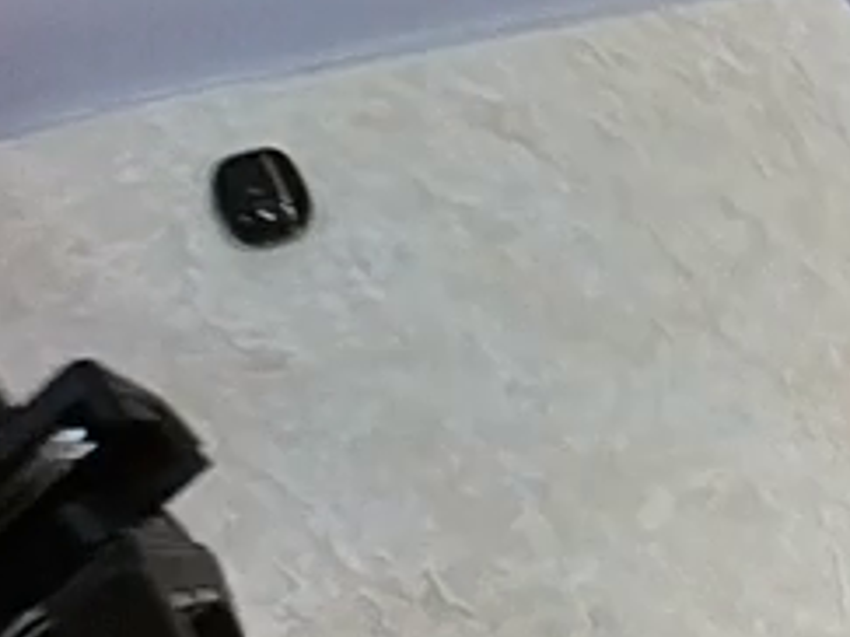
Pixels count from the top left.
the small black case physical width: 0.047 m
